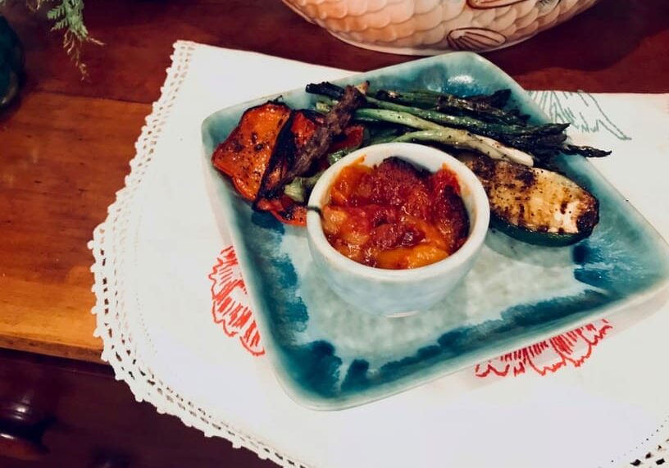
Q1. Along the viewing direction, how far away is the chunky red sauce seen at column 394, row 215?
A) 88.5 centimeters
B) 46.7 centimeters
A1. B)

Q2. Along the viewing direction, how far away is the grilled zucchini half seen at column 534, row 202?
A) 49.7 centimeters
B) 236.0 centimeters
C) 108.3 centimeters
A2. A)

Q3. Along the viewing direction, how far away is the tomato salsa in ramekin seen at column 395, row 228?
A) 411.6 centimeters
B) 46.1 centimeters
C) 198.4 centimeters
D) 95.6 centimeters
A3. B)

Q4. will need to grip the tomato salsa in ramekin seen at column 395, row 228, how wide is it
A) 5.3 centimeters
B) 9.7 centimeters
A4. B)

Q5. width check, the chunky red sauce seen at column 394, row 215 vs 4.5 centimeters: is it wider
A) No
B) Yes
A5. B)

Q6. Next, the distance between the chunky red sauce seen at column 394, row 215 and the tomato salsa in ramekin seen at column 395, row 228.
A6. 0.9 centimeters

